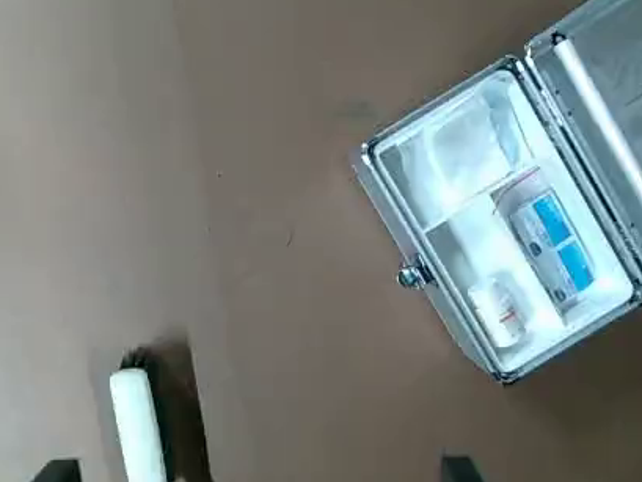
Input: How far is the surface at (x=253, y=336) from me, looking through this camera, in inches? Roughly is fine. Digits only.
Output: 25
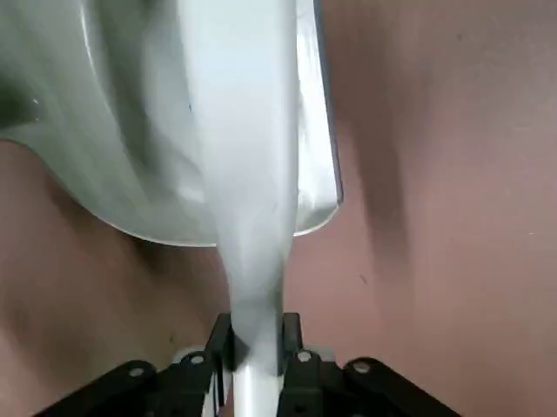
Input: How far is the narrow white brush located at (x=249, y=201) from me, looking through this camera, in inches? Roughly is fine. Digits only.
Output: 5
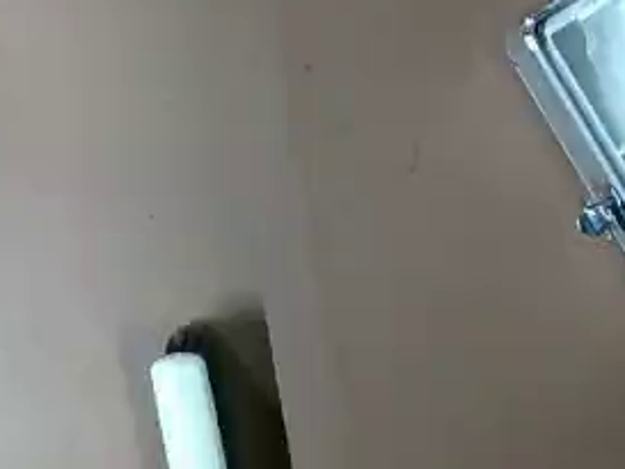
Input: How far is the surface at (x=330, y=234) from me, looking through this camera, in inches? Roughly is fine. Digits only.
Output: 25
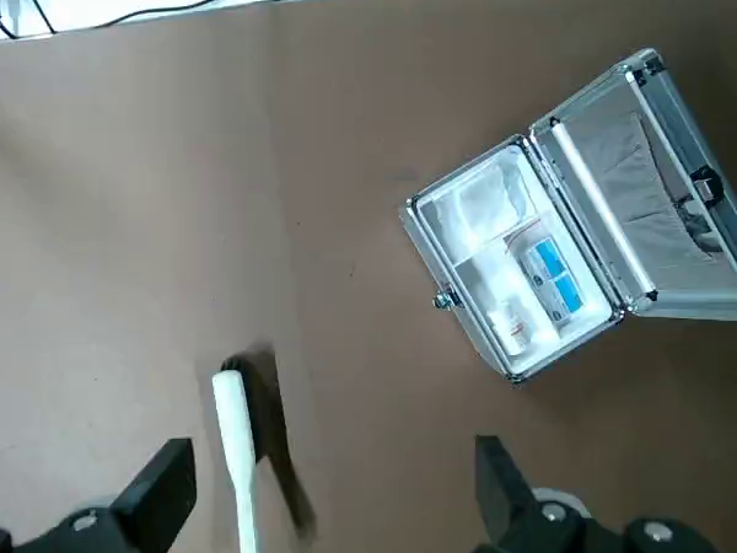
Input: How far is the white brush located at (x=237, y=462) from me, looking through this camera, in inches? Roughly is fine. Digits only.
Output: 24
